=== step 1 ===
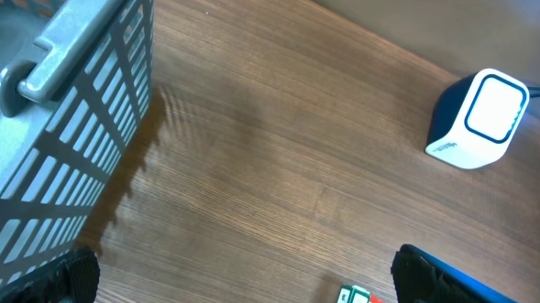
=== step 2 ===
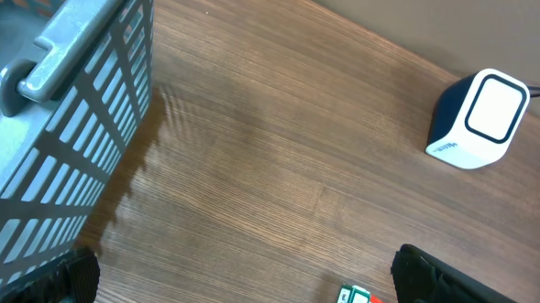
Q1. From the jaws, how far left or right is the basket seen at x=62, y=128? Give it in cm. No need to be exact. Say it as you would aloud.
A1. nine centimetres left

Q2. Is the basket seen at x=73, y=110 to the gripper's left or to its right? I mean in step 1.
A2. left

